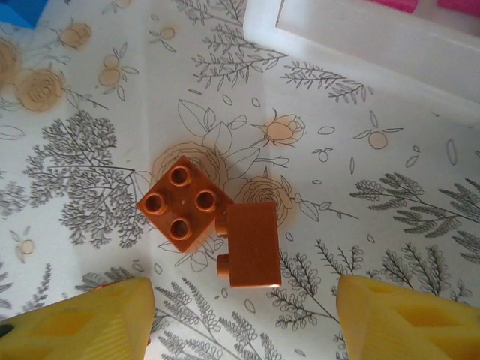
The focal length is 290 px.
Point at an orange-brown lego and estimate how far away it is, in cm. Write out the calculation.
Location: (184, 202)
Opposite edges: (161, 232), (210, 180)
Apparent size = √((210 - 161)² + (232 - 180)²) = 71 px
Physical size ≈ 3.0 cm
Depth = focal length × physical size / apparent size = 290 × 3.0 / 71 = 12.3 cm
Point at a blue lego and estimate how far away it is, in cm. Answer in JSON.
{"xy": [20, 13], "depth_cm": 17.2}
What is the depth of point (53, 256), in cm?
14.9
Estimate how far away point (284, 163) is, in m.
0.148
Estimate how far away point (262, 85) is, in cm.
15.9
